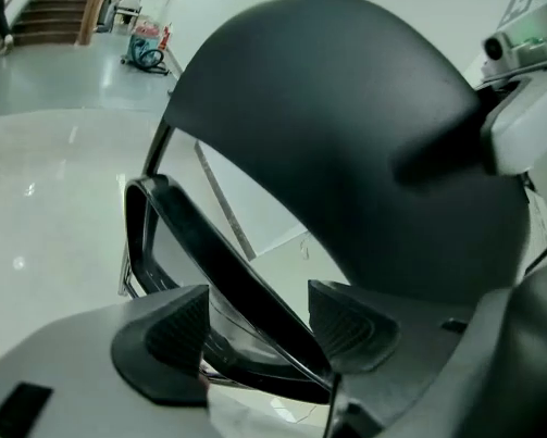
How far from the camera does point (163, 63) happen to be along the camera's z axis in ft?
3.859

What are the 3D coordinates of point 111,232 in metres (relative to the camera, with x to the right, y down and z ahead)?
(-0.789, 0.083, 0.594)

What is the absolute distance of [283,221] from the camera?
79.8 centimetres

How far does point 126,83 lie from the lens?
73.1 centimetres

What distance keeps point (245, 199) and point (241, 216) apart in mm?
115

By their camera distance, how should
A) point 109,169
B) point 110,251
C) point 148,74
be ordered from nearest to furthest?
1. point 110,251
2. point 109,169
3. point 148,74

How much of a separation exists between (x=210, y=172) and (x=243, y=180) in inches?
14.55

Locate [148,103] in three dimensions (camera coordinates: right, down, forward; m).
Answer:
(-0.843, -0.780, 0.776)

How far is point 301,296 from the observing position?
1116 millimetres

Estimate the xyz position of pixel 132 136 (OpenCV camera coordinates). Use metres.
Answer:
(-0.946, -0.546, 0.793)

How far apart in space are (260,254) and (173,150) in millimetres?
1019

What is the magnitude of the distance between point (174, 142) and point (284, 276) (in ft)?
4.254

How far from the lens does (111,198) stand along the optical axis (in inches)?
25.59

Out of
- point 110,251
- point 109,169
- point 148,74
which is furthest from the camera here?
point 148,74

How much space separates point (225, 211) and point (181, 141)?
27.06 inches

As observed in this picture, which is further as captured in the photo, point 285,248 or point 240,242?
point 285,248

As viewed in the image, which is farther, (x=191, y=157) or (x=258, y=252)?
(x=191, y=157)

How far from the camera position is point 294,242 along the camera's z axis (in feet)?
4.437

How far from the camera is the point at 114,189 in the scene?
67.8 cm

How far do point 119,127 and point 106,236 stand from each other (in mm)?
700

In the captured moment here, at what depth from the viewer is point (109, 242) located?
56.9 centimetres

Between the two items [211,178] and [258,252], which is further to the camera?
[211,178]

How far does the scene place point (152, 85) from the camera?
0.907 meters
